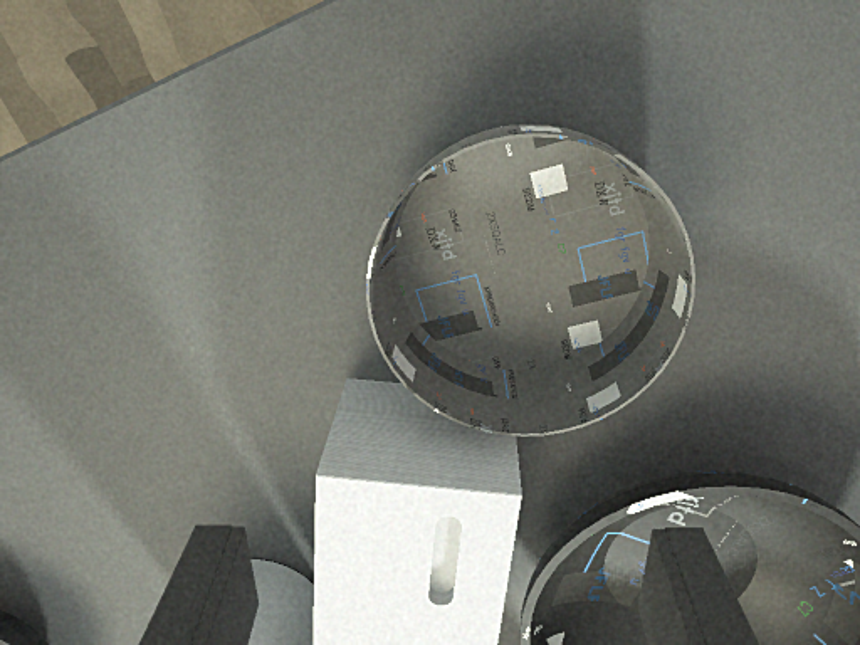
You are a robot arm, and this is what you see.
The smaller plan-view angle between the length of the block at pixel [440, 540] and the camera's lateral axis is 85°.
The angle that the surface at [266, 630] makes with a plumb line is 0°.
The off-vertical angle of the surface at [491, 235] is 90°.
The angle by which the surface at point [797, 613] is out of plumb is 54°.
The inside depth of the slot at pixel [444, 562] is 0.7cm.
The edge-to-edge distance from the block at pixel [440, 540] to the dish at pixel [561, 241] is 1.1cm.
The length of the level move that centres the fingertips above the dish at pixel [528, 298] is 2.7cm.
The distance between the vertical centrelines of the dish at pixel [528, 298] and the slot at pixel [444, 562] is 10.6cm.
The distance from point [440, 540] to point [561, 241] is 12.9cm.
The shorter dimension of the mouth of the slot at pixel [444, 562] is 1.0cm.
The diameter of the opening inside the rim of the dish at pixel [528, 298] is 11.4cm.
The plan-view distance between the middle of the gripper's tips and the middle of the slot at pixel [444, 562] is 11.5cm.
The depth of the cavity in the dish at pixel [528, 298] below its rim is 4.3cm.
